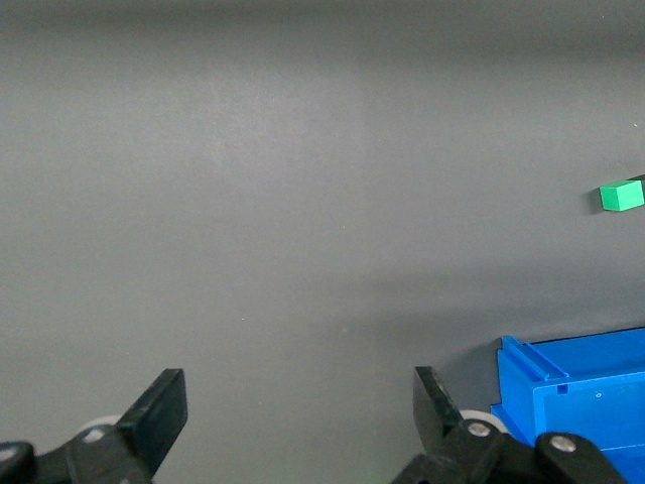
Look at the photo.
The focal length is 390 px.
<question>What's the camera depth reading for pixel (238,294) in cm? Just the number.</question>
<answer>60.3</answer>
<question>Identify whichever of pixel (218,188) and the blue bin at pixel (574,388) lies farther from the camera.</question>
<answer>pixel (218,188)</answer>
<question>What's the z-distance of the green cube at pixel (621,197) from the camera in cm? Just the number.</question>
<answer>54.1</answer>
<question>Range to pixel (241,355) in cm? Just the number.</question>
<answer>62.0</answer>
